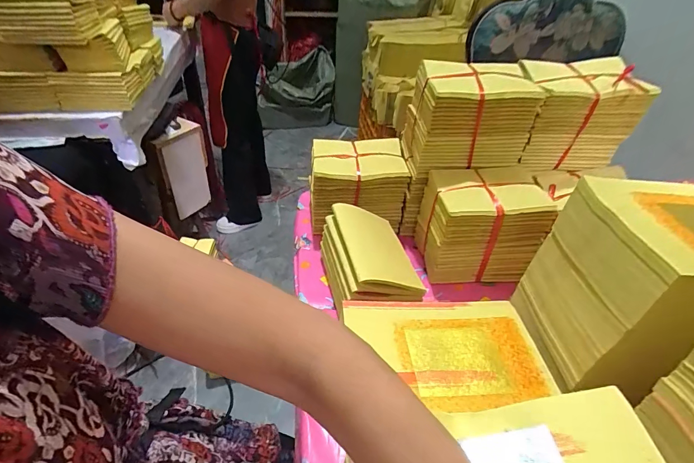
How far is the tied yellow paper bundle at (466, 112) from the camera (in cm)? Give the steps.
Edge pixels: (407, 120), (534, 120)
Real span: about 20.4 cm
Span in pixels = 534 - 407 = 127 px
Focal length: about 370 px
Distance from the camera = focal length * real span / span in pixels = 370 * 20.4 / 127 = 59.4 cm
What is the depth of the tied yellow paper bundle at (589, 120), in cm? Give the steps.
Edge pixels: (520, 162), (659, 88)
Real span: about 25.3 cm
Span in pixels = sqrt((659 - 520)^2 + (162 - 88)^2) = 157 px
Distance from the camera = focal length * real span / span in pixels = 370 * 25.3 / 157 = 59.6 cm
